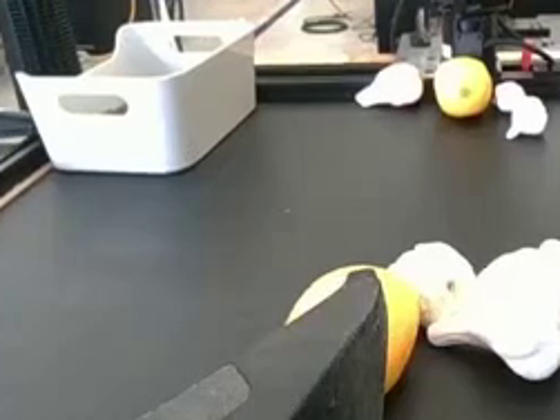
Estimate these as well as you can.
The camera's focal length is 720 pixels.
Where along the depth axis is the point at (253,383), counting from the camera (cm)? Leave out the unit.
7.5
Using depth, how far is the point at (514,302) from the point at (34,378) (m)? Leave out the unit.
0.245
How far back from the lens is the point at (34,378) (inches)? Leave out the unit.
16.0
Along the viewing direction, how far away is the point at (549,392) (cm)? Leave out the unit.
32.8
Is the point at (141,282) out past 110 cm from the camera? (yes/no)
no
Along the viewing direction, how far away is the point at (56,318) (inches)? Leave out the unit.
17.9
